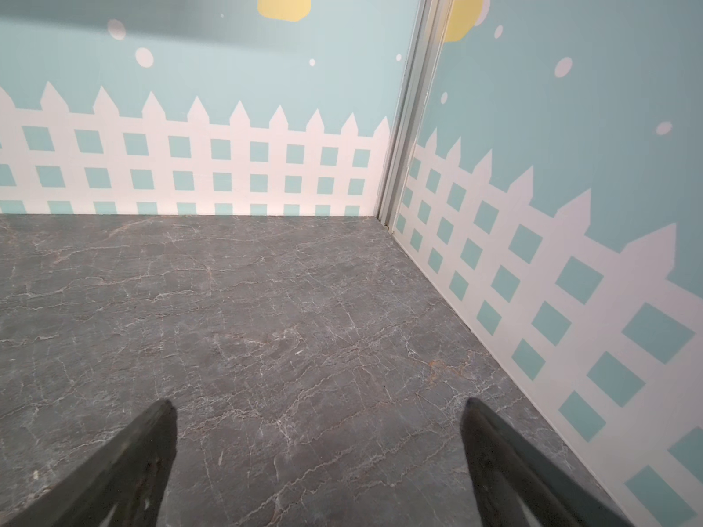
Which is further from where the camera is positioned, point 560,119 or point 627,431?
point 560,119

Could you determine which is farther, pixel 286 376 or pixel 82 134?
pixel 82 134

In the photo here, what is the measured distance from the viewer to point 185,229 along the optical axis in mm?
404

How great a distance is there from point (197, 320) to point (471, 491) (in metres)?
0.256

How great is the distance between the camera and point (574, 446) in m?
0.307

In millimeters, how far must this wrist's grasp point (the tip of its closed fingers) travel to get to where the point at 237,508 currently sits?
132

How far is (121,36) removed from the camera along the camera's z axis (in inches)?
13.25

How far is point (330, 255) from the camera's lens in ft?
1.377

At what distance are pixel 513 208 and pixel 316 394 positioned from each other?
0.280m

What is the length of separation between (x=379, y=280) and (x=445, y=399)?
15.8cm

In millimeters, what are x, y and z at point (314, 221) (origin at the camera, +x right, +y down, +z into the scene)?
(-65, -67, 494)

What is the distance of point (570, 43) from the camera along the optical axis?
28.4 centimetres

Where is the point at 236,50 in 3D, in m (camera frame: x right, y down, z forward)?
(-0.161, -0.280, 0.387)

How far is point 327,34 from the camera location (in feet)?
1.367

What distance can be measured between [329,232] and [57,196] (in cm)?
41.8

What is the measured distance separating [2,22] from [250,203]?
35.5 cm

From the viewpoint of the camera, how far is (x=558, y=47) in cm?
29.4

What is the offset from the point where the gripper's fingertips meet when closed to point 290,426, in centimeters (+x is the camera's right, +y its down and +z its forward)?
(-3.4, 6.6, 12.4)

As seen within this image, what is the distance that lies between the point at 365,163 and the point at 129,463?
1.716 ft

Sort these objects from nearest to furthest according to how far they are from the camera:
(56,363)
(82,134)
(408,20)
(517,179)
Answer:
(56,363) → (517,179) → (82,134) → (408,20)

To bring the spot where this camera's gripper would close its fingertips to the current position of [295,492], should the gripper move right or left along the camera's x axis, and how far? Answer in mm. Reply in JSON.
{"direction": "left", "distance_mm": 24}

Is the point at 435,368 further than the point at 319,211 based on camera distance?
No

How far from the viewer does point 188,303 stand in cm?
29.4

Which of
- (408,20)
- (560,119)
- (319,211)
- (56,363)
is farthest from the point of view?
(319,211)

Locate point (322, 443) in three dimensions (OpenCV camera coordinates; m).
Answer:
(-0.022, 0.121, 0.216)

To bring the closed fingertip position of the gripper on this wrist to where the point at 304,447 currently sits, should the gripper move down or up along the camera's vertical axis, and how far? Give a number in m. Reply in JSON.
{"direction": "down", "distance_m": 0.075}

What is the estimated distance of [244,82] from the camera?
0.410 m
